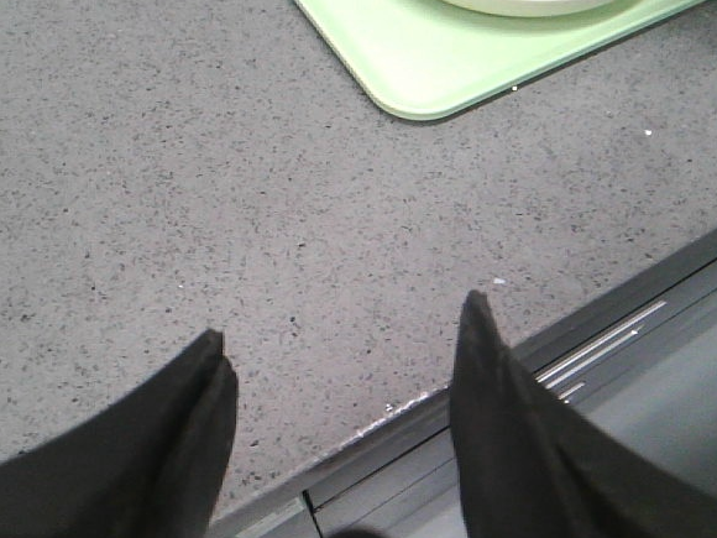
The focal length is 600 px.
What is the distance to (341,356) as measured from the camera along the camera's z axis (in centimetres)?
28.2

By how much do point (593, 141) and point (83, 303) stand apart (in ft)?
0.935

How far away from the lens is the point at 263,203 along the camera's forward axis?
0.323m

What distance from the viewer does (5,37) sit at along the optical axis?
15.12 inches

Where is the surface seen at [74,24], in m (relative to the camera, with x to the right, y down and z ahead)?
(-0.185, -0.160, 0.390)

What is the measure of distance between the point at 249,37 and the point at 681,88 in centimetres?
26.8

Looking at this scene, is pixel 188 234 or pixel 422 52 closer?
pixel 188 234

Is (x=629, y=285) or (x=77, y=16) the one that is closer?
(x=629, y=285)

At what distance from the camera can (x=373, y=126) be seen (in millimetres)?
349

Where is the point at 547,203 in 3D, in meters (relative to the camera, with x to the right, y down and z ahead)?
(0.100, -0.035, 0.323)

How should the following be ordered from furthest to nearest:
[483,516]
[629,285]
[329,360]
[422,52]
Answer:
[422,52], [629,285], [329,360], [483,516]

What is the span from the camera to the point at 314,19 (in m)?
0.381

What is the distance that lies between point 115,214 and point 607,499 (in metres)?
0.299

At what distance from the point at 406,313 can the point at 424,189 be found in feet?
0.244

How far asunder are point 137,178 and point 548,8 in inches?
10.30

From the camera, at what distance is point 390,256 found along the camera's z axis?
30.7 cm

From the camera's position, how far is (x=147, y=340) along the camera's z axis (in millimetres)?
286

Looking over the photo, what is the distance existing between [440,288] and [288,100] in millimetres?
150

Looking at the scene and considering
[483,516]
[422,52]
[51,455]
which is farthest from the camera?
[422,52]

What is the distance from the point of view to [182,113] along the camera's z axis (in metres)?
0.353

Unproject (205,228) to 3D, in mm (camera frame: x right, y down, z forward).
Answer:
(-80, -21, 315)

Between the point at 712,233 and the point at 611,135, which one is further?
the point at 611,135

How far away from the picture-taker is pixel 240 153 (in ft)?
1.112
